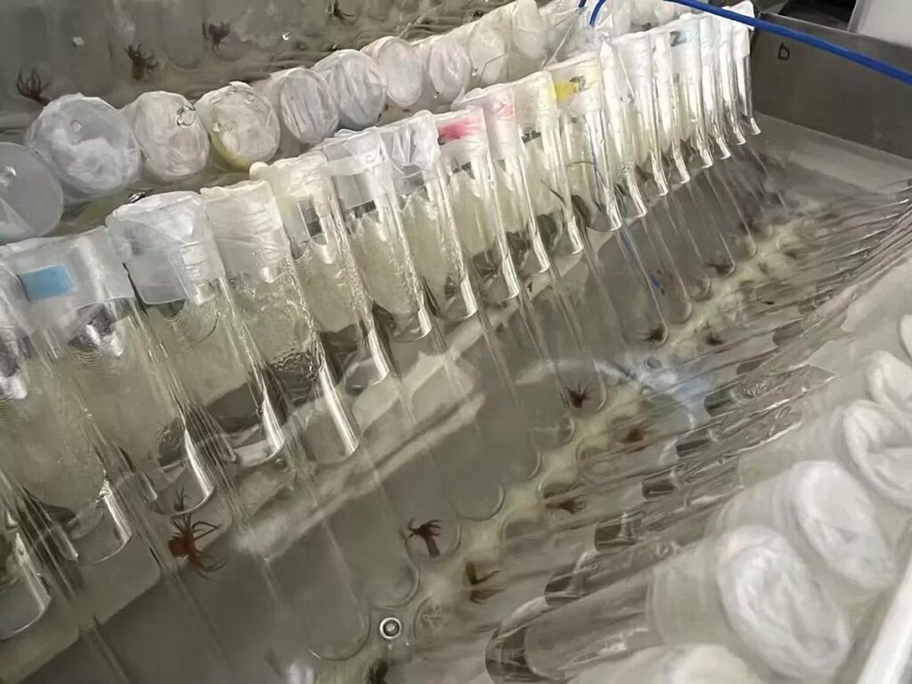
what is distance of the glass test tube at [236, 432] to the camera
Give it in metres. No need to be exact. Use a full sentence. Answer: Looking through the camera, the glass test tube at [236, 432] is about 0.37m away.
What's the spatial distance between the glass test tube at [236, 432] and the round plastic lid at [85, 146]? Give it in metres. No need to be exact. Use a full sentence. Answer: The glass test tube at [236, 432] and the round plastic lid at [85, 146] are 0.09m apart.
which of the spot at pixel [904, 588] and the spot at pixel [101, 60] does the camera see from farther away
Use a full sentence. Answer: Between the spot at pixel [904, 588] and the spot at pixel [101, 60], the more distant from the lens is the spot at pixel [101, 60].
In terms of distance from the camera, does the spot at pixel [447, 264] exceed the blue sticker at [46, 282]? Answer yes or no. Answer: yes
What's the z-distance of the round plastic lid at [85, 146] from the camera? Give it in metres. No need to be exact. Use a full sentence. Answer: The round plastic lid at [85, 146] is at a depth of 0.34m.
